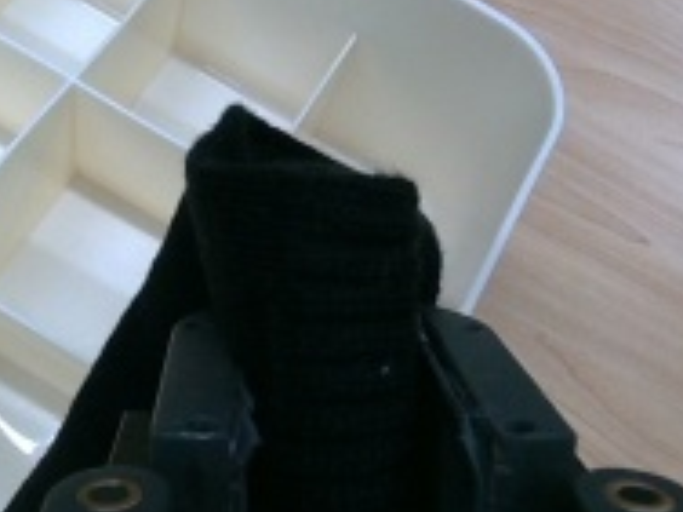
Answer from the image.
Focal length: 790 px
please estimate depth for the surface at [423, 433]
9 cm
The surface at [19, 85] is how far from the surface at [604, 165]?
21 cm
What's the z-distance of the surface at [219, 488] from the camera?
7 cm
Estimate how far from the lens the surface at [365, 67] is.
25 cm
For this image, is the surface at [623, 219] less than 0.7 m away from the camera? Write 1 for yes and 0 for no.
1
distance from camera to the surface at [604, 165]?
31 cm
